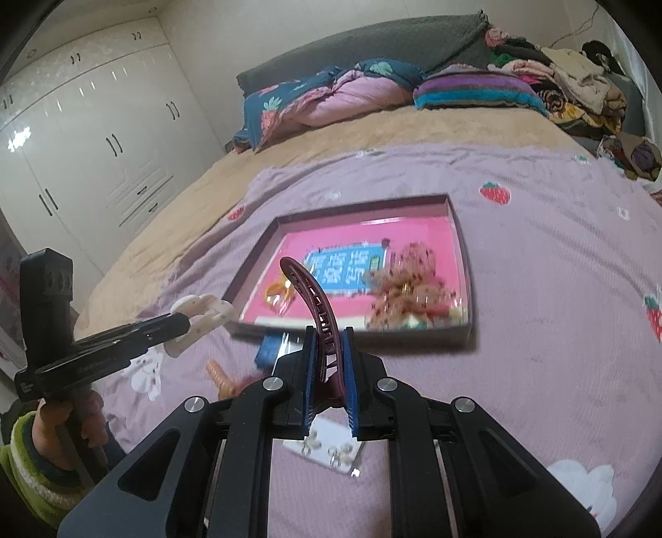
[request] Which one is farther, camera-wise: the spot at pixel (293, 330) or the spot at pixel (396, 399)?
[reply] The spot at pixel (293, 330).
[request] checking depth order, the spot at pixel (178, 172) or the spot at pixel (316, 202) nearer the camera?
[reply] The spot at pixel (316, 202).
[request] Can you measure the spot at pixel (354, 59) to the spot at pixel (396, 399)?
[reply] 2099 mm.
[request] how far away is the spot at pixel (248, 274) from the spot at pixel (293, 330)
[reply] 161 mm.
